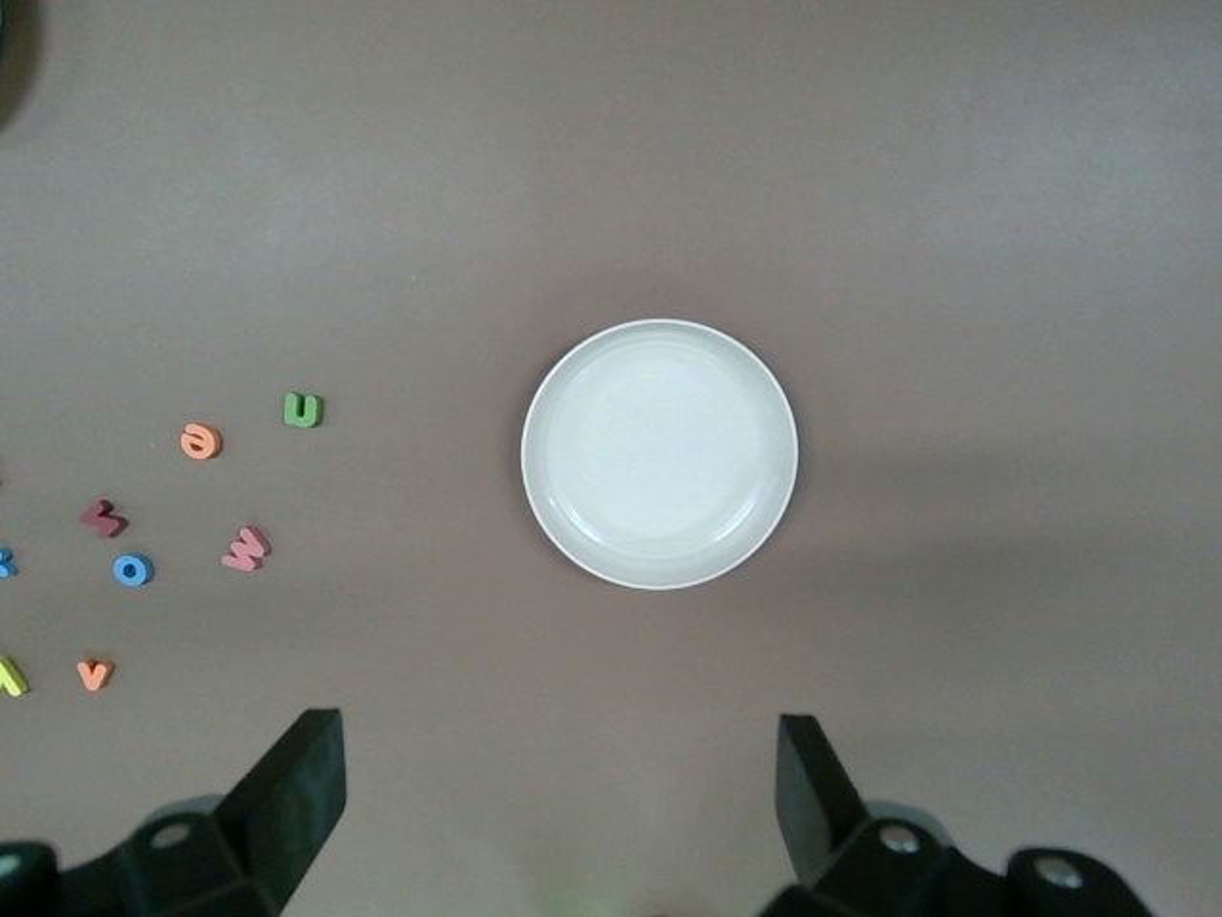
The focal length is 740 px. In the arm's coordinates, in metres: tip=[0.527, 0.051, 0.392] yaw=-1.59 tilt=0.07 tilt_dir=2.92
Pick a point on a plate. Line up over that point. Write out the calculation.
Plate: at (659, 434)
Spot straight below the gripper: (603, 445)
Error right in the image ≈ 0.041 m
Error up in the image ≈ 0.008 m
Image right, in the arm's axes = (cos(yaw), sin(yaw)) = (cos(-1.59), sin(-1.59)) = (-0.019, -1.000)
Image up, in the arm's axes = (-sin(yaw), cos(yaw)) = (1.000, -0.019)
Move = error right * image right + error up * image up = 0.041 * (-0.019, -1.000) + 0.008 * (1.000, -0.019) = (0.007, -0.041) m
New position = tip + move = (0.527, 0.051) + (0.007, -0.041) = (0.534, 0.010) m
Length of the move = sqrt(0.007^2 + (-0.041)^2) = 0.042 m
Already lined up (within 0.02 m)? 0.042 >= 0.02, so no
